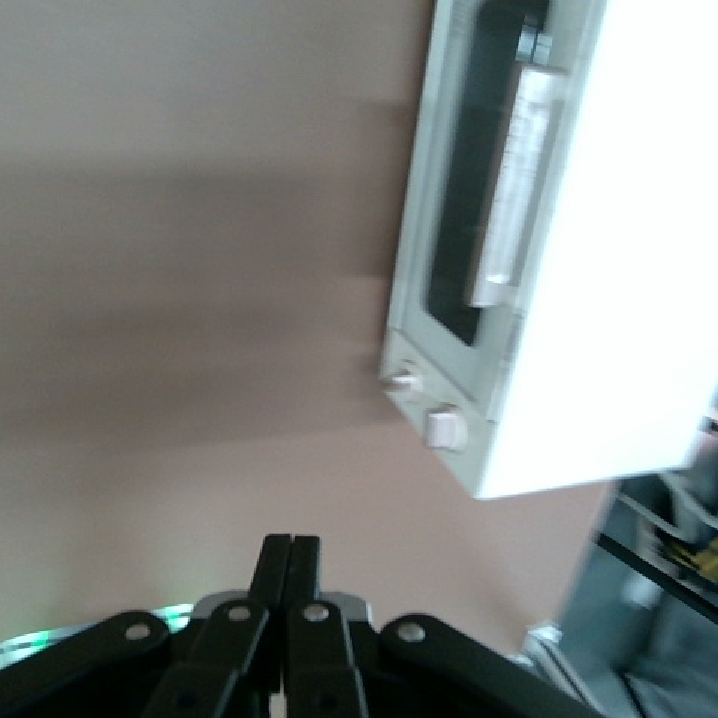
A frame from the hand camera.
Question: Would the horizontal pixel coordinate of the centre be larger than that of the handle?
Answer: No

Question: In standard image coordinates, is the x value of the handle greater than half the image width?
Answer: Yes

